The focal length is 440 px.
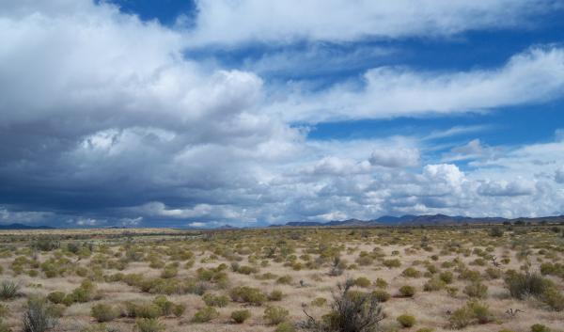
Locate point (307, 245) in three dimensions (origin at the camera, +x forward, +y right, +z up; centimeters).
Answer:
(4631, 271, -828)

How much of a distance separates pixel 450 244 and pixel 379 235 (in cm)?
2099

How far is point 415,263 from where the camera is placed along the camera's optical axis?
2881cm

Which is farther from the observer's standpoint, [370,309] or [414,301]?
[414,301]

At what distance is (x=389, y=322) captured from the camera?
14500mm

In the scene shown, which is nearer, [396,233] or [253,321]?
[253,321]

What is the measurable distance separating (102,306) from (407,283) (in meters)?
13.9

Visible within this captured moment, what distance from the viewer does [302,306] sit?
17.0 meters

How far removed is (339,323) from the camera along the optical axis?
1247cm

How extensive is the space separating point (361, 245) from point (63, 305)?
1258 inches

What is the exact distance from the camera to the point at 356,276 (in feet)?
78.5

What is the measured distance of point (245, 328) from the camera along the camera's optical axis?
14539 millimetres

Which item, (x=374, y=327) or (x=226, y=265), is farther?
(x=226, y=265)

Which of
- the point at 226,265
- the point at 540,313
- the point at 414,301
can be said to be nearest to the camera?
the point at 540,313

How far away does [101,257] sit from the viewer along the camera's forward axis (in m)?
34.8

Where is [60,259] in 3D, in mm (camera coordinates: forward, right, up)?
(33125, -16604, -6980)

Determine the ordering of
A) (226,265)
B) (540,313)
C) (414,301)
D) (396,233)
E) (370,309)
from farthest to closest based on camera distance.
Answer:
(396,233) → (226,265) → (414,301) → (540,313) → (370,309)

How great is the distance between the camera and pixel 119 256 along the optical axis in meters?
37.2

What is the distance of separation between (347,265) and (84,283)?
15.8m

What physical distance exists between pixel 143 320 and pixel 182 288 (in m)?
6.48

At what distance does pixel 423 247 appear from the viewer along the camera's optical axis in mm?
40219

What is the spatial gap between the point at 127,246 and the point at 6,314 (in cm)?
3083

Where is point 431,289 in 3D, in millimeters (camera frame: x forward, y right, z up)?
(19844, 6737, -5533)
